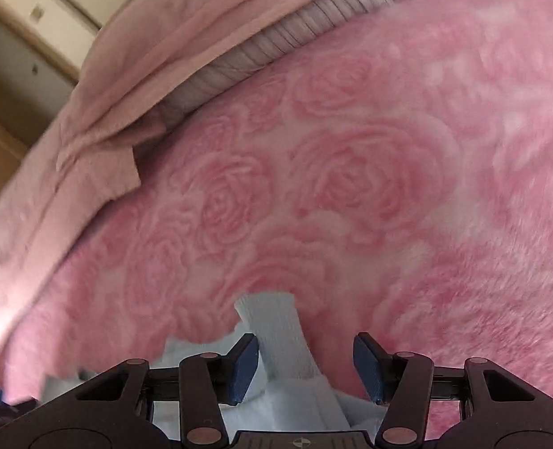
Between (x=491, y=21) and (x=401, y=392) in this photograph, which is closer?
(x=401, y=392)

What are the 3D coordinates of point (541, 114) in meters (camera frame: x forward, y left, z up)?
(0.151, -0.164, 0.076)

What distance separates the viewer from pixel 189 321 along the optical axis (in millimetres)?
243

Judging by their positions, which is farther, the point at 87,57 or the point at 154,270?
the point at 87,57

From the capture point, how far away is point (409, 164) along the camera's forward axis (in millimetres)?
196

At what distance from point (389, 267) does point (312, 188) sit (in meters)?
0.089

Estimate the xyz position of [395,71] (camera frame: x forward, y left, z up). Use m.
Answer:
(0.250, -0.099, 0.134)

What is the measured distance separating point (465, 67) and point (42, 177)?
0.585 m

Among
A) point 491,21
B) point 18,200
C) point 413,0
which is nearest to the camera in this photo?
point 491,21

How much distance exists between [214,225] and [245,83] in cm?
22.2

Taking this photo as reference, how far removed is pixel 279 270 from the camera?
0.704ft

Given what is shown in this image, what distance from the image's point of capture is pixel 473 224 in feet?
0.494

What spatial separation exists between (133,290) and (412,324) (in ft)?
0.925

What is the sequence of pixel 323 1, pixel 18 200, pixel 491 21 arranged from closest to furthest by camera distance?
pixel 491 21, pixel 323 1, pixel 18 200

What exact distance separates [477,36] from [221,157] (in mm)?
277

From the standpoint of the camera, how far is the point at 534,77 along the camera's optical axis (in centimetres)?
16.5

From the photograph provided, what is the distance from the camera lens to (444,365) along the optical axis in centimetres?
12.5

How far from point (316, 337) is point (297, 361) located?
3.5 cm

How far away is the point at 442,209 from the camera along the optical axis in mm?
166

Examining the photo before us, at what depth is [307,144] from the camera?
0.870 feet

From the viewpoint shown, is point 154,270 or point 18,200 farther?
point 18,200

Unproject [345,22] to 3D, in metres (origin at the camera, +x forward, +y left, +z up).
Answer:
(0.352, -0.080, 0.255)

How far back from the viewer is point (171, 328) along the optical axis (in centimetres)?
25.3
